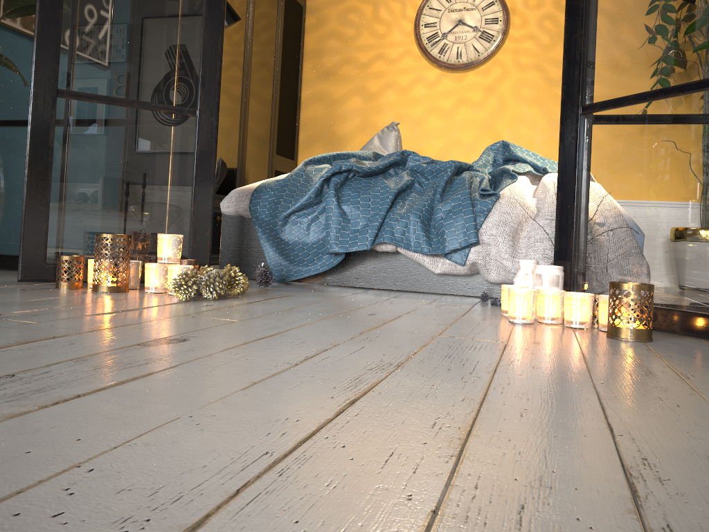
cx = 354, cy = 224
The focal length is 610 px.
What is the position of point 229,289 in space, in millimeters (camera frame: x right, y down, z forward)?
(-403, 210, 1977)

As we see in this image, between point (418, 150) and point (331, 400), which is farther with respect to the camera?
point (418, 150)

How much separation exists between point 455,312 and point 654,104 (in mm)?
831

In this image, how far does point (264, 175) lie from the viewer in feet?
14.9

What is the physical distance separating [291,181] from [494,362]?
1791 millimetres

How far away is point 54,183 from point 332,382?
1.60m

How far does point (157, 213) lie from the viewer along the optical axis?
7.40 ft

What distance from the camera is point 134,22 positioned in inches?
87.3

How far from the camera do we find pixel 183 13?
230 centimetres

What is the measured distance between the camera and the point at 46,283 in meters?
2.13

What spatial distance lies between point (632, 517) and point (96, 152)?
2069 mm

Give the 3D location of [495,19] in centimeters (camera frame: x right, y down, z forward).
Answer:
(107, -156, 465)

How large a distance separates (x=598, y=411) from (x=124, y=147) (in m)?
1.88

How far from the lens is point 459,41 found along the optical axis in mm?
4733

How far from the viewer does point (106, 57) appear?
2174mm

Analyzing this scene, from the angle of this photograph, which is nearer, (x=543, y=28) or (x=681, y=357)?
(x=681, y=357)

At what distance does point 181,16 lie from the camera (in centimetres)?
230

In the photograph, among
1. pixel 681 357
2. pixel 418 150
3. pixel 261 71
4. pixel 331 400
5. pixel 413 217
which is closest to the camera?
pixel 331 400

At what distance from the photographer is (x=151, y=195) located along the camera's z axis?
2249mm

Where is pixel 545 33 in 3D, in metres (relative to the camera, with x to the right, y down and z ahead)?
(1.43, -1.42, 4.58)

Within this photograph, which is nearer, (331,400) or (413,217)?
(331,400)

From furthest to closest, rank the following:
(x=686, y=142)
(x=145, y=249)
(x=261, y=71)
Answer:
(x=261, y=71), (x=145, y=249), (x=686, y=142)

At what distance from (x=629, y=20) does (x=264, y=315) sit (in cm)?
135
